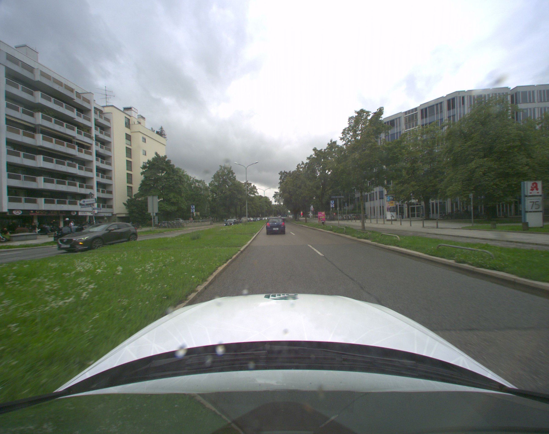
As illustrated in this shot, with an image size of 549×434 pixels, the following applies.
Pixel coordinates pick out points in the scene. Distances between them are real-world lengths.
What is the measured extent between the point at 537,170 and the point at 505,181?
2745 millimetres

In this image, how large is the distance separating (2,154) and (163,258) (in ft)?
114

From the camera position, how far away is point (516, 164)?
18453 mm

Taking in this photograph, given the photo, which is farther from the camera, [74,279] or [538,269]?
[538,269]

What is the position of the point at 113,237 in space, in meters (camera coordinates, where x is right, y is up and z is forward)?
(-10.18, -1.31, 12.67)

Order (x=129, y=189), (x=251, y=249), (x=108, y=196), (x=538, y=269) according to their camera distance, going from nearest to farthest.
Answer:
(x=538, y=269), (x=251, y=249), (x=108, y=196), (x=129, y=189)

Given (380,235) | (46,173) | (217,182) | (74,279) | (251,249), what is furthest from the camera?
(217,182)

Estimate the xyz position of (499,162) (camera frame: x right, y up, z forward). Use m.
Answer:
(20.41, 4.90, 18.98)

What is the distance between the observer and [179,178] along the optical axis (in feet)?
143

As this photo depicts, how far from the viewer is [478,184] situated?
65.5ft

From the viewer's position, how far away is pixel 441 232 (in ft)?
41.9

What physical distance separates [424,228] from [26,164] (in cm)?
4511

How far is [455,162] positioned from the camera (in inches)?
882

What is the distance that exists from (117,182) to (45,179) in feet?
47.7

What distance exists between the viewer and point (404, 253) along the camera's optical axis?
804 centimetres

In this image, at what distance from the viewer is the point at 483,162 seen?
19.2m

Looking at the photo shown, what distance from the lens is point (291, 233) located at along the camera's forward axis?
59.9ft

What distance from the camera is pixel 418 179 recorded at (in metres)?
29.9

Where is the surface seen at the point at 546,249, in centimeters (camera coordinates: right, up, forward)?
(875, -110, 671)

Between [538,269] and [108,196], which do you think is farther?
[108,196]

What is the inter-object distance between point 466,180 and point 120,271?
27765 mm

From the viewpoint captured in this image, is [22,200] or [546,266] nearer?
[546,266]

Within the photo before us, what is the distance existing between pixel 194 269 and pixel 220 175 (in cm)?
5889
